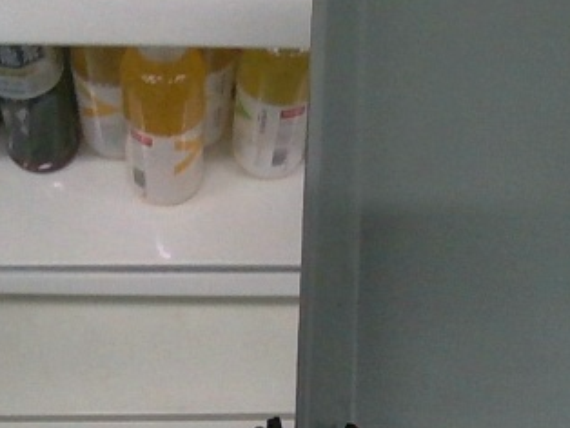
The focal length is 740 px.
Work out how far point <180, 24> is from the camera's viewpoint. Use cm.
34.6 centimetres.
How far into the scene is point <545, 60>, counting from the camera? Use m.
0.128 metres.
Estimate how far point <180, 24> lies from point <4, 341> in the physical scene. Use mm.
565 millimetres.
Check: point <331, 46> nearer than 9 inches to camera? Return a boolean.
True
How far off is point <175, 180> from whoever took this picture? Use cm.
59.0 centimetres.
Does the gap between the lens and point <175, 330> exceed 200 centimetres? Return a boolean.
False
